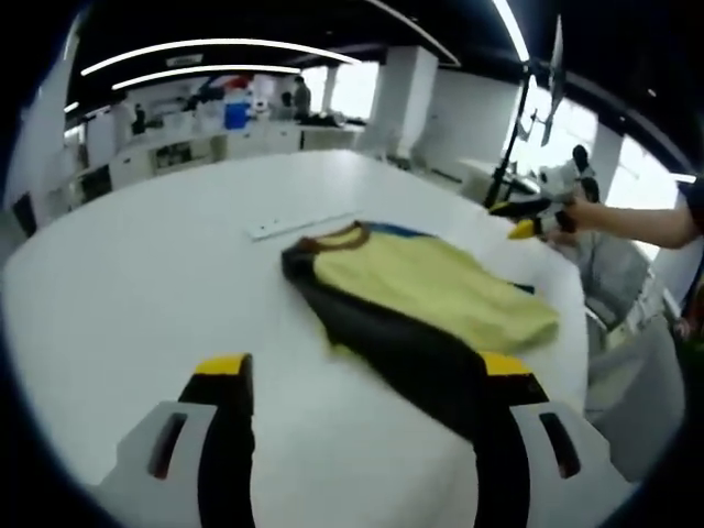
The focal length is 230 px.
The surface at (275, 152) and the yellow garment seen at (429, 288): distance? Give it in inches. Straight line: 89.9in.
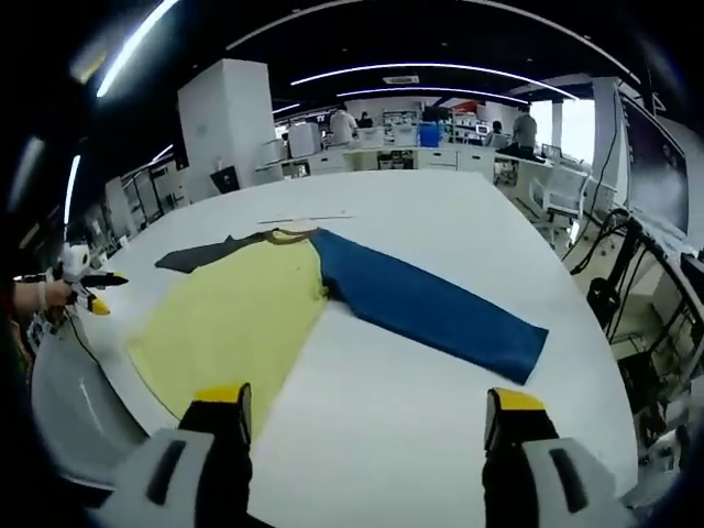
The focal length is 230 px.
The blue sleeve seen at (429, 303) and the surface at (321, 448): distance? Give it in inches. Straight line: 8.1in.
